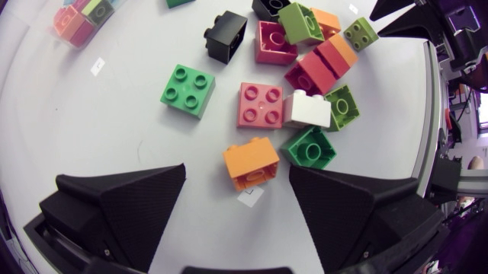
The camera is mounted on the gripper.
### Is the red brick near (261, 104) more than 6 cm wide, edge to edge? Yes or no?
no

### Which is farther out, the white brick near (309, 110) or the small white sticker near (97, 65)?
the small white sticker

### What distance separates the orange brick near (252, 163) from the camera, in cm?
around 10.2 cm

